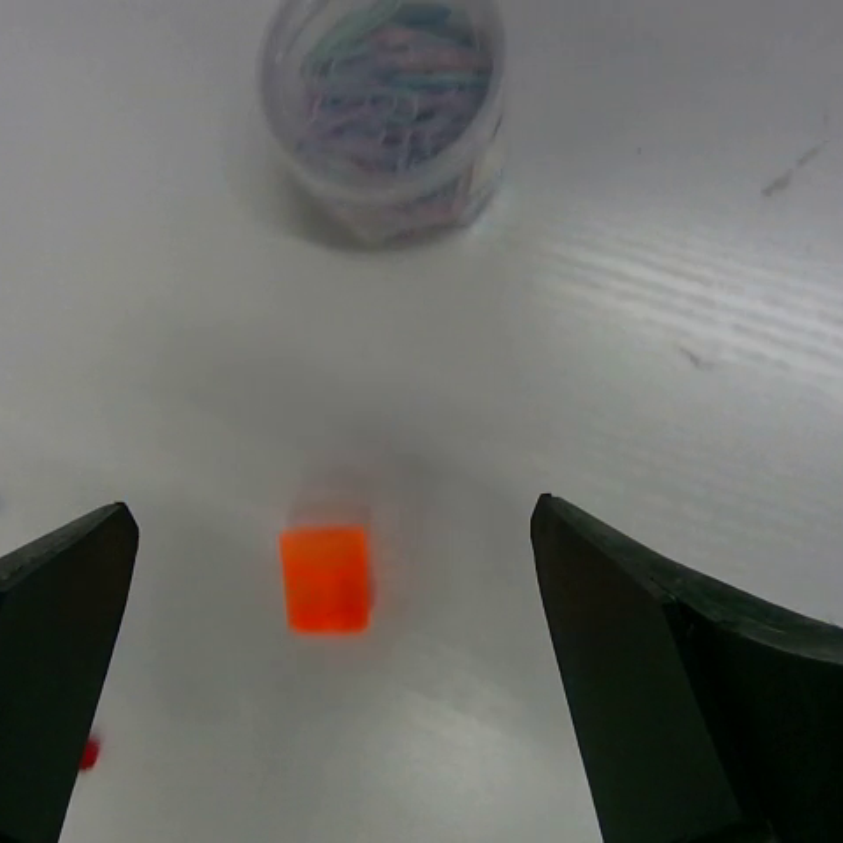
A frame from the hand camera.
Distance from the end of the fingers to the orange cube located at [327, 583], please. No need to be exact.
7 cm
